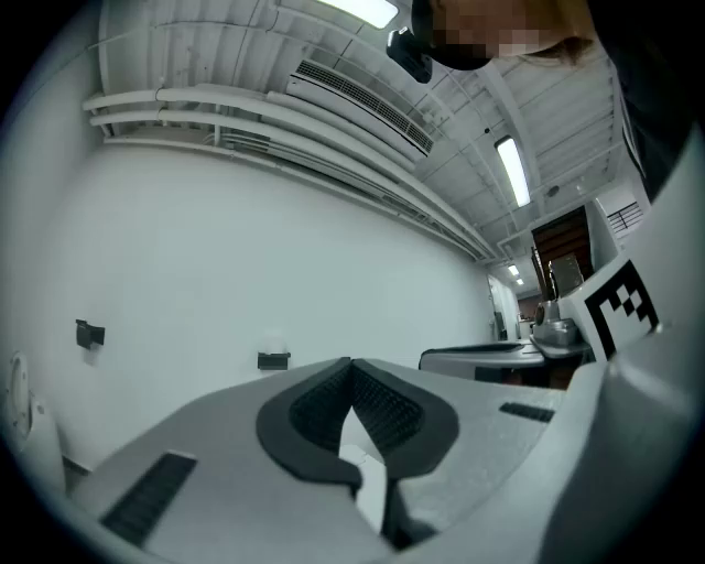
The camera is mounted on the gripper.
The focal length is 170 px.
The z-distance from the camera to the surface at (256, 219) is 1015 millimeters.
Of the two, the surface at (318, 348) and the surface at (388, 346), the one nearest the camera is the surface at (318, 348).
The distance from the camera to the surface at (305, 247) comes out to 1153 millimeters.
